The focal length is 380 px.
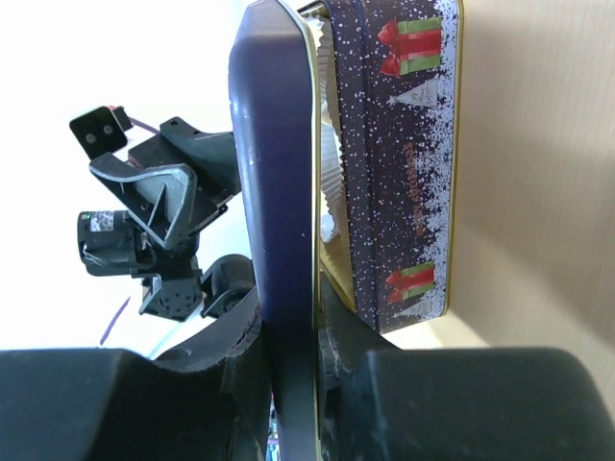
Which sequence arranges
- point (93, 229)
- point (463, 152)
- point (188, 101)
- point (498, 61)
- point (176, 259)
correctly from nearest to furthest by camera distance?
point (498, 61) → point (463, 152) → point (93, 229) → point (176, 259) → point (188, 101)

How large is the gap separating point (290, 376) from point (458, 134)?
12.7cm

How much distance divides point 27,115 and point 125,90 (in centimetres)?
15.6

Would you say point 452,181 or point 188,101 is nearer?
point 452,181

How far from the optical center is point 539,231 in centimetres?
13.7

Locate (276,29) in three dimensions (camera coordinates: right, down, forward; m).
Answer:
(-0.006, -0.038, 0.069)

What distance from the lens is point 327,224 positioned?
170mm

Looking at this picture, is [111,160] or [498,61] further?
[111,160]

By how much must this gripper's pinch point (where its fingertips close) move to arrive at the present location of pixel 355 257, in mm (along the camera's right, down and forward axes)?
(26, -8, 27)

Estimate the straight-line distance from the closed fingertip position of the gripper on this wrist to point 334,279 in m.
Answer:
0.04

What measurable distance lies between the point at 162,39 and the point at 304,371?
2.178 ft

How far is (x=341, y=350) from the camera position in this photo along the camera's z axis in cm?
7.6

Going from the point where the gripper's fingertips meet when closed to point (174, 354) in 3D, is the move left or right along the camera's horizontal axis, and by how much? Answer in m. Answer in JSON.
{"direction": "left", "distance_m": 0.021}

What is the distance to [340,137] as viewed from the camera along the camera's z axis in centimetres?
15.2

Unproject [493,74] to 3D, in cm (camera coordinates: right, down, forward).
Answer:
(6.9, -5.9, 14.0)

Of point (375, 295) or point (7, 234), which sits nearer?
point (375, 295)

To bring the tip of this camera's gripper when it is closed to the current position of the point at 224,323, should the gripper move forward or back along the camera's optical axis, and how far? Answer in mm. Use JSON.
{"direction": "back", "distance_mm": 55}

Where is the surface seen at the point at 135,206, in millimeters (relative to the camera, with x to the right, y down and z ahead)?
(-145, -23, 316)

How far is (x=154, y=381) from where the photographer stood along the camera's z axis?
0.04m

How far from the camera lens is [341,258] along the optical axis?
0.585ft

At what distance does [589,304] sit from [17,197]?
80.4 cm

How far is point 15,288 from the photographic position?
723 millimetres

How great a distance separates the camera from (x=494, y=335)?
178 millimetres

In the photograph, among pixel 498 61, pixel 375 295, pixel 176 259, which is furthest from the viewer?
pixel 176 259

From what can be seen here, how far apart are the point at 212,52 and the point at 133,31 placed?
12.5 cm

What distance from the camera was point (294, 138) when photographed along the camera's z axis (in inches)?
2.80

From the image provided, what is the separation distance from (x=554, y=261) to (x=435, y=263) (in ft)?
0.21
